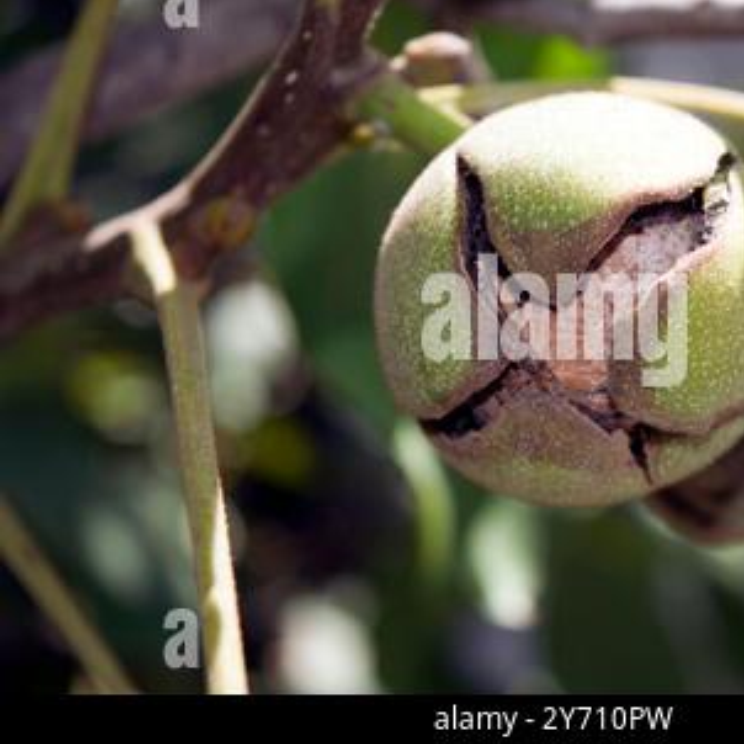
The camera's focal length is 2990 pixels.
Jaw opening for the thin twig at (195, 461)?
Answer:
4 mm
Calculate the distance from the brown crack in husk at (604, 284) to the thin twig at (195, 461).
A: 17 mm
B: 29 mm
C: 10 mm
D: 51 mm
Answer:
D
